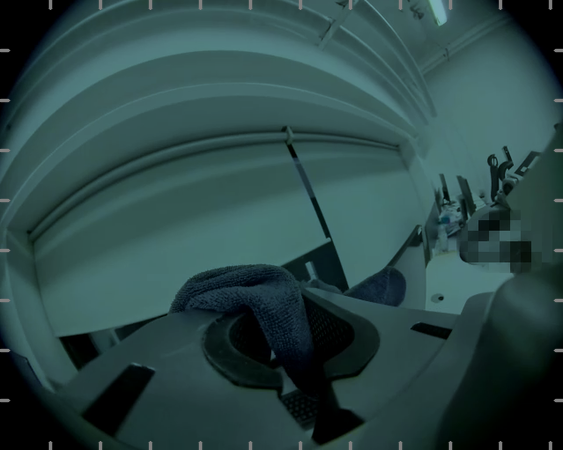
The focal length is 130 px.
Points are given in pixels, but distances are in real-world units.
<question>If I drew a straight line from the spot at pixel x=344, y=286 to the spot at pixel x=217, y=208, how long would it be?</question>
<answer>About 0.69 m</answer>
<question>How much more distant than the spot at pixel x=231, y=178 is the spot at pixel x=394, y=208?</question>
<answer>About 0.41 m</answer>
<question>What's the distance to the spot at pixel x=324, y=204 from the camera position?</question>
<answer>About 0.65 m</answer>
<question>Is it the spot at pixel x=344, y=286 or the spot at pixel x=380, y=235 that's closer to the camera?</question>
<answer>The spot at pixel x=344, y=286</answer>
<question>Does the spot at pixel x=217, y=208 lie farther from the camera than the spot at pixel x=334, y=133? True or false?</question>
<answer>False</answer>
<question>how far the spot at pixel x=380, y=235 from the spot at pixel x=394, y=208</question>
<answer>About 0.37 m</answer>
